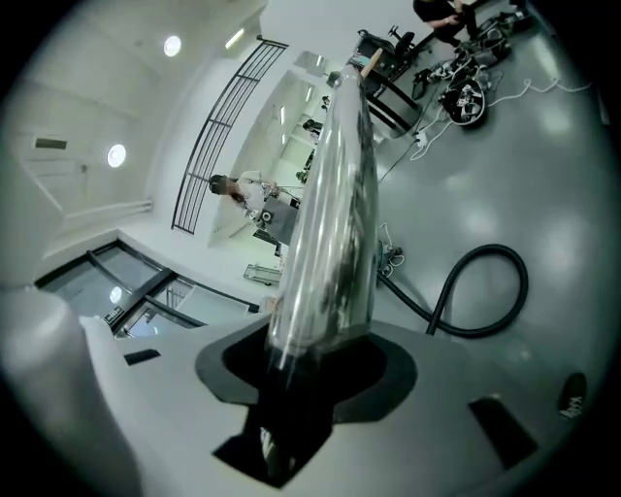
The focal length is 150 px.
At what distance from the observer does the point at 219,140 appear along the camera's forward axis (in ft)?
9.881

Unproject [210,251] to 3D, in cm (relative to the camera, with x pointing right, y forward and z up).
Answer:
(-260.1, 355.9, -24.1)

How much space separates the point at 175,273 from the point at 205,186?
2.304 m

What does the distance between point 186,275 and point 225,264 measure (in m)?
0.978

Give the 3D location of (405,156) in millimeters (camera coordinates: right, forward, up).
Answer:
(994, 1190, 869)

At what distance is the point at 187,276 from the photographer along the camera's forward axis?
8.768 ft

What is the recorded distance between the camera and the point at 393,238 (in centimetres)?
106.6

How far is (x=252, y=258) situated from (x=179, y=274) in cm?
213.4

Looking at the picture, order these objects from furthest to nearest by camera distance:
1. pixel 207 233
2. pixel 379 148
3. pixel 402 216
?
1. pixel 207 233
2. pixel 379 148
3. pixel 402 216

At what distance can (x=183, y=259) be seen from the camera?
2744 millimetres

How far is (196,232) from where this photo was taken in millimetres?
3581

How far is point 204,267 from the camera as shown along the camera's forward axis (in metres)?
2.926

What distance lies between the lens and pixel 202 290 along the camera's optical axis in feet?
8.934

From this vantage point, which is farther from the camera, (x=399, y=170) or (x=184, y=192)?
(x=184, y=192)

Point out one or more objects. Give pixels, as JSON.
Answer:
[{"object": "shiny tube", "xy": [336, 214]}]

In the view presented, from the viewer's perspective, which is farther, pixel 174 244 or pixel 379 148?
pixel 174 244

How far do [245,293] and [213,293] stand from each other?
70.5 centimetres

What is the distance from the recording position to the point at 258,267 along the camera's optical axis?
389.1 cm
